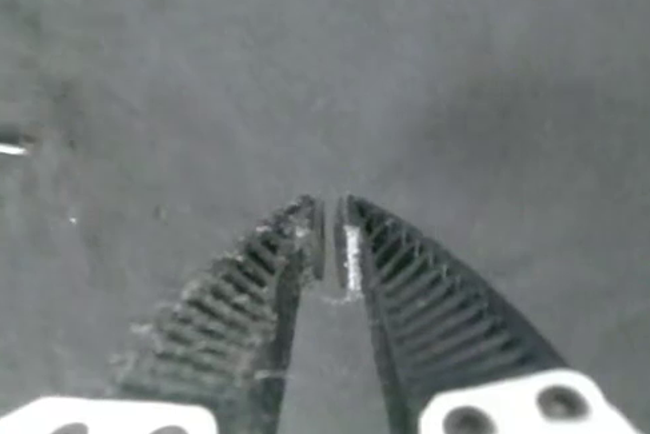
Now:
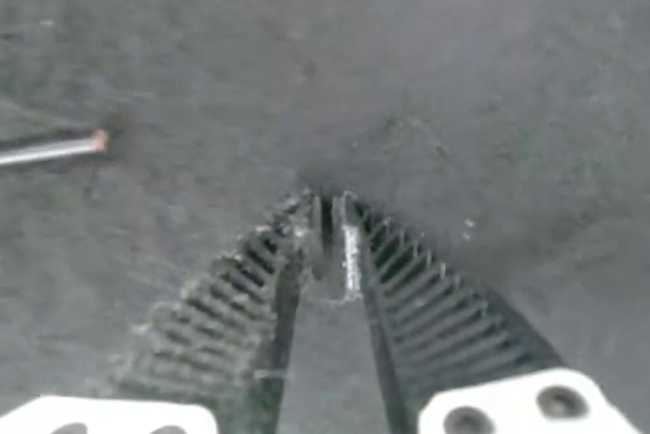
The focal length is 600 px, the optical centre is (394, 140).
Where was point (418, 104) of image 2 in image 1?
[404, 158]
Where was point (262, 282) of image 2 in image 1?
on the gripper
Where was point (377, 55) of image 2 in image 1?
[376, 122]
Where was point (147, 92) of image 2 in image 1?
[209, 140]
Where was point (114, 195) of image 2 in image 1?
[177, 212]
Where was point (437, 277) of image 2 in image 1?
on the gripper
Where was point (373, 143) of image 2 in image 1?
[369, 184]
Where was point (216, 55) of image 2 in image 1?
[261, 116]
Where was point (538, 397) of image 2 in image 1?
on the gripper
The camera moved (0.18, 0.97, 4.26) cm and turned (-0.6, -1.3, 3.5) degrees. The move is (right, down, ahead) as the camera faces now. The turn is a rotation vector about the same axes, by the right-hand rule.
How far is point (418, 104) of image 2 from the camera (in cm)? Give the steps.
Match in image 1: (404, 158)
Lens distortion: small
With the camera's turn undone = (404, 158) rotated by (0.6, 1.3, -3.5) degrees = (419, 151)
Disparity in y = 151 - 104 = 47 px
Pixels from centre = 151 - 140 = 11 px
Depth = (focal length * move down - pixels from centre * move ahead) / disparity = (600 * 0.97 - 11 * 4.26) / 47 = (582 - 46.86) / 47 = 535.14 / 47 = 11.4 cm
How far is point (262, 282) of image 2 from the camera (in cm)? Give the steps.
Match in image 1: it moves with the camera, so can't triangulate
Estimated depth ~ 9.9 cm
